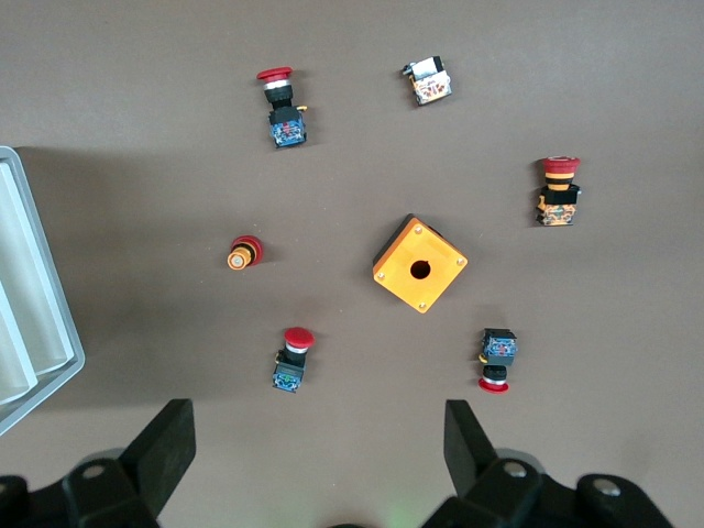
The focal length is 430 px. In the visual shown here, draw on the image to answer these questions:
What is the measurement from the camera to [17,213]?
480 mm

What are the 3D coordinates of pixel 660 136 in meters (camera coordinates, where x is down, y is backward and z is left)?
(-0.148, -0.474, -0.343)

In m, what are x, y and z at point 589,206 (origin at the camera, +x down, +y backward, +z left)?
(-0.074, -0.498, -0.275)

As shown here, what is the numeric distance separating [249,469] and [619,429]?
1.745 feet

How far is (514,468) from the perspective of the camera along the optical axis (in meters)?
0.105

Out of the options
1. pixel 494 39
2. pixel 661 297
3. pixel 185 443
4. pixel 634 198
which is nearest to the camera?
pixel 185 443

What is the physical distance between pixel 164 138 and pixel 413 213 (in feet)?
0.972

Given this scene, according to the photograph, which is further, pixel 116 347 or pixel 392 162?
pixel 116 347

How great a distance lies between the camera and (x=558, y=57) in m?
0.450

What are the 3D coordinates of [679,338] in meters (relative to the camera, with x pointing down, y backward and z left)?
(0.090, -0.549, -0.421)

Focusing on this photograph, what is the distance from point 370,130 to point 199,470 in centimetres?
53.4

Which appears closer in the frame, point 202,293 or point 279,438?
point 202,293

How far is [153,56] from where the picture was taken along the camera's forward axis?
0.453 meters

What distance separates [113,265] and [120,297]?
0.043 meters

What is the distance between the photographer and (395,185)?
0.493 m

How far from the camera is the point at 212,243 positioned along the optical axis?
51.6 centimetres

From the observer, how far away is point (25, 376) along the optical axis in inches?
18.52

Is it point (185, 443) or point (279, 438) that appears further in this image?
point (279, 438)

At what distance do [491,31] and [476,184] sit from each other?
0.521 feet

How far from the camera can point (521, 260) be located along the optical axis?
0.519 m

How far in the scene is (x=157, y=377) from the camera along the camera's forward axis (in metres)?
0.575

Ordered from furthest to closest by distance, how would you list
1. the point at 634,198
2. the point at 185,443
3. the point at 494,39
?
the point at 634,198, the point at 494,39, the point at 185,443

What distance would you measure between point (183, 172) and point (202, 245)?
3.50 inches
